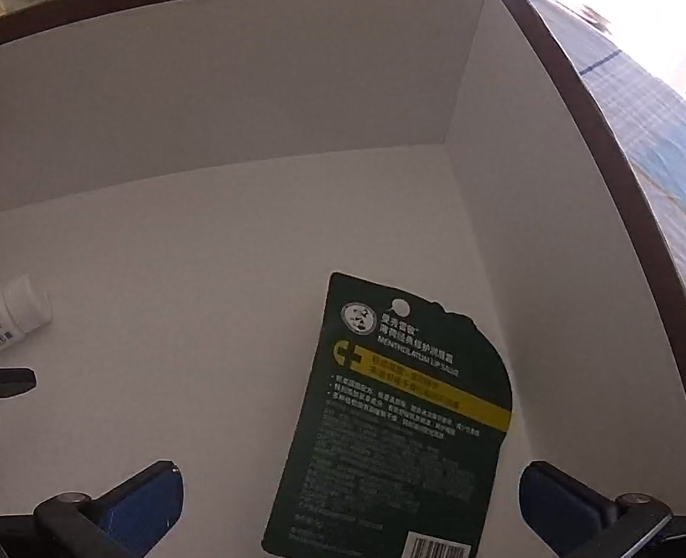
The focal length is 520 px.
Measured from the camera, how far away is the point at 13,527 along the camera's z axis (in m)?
0.073

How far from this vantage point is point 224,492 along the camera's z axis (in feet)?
0.632

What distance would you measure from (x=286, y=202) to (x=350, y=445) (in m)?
0.128

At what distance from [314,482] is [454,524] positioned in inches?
2.38

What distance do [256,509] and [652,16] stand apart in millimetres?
1696

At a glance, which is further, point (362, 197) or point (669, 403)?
point (362, 197)

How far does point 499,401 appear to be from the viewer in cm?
21.1

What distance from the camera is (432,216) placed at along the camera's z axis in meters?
0.257

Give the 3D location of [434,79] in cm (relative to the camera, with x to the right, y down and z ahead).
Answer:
(4.2, -9.4, 23.4)

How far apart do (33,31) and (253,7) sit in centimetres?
8.8

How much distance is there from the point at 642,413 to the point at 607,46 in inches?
13.11

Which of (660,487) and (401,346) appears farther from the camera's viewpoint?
(401,346)

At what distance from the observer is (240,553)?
0.182 meters

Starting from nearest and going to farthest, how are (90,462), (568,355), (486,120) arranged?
(568,355) < (90,462) < (486,120)

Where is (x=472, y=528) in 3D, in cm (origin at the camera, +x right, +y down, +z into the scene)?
(5.1, 9.6, 18.6)

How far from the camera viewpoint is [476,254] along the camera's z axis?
0.248 m

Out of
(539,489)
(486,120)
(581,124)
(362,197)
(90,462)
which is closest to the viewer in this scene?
(539,489)

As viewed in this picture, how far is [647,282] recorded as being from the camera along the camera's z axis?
124 millimetres

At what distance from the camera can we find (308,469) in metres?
0.166

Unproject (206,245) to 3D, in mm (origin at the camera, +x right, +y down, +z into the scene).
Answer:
(-64, -16, 245)

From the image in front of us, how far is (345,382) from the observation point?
18.3 centimetres

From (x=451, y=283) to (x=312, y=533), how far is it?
0.422 ft

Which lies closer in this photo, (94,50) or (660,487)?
(660,487)
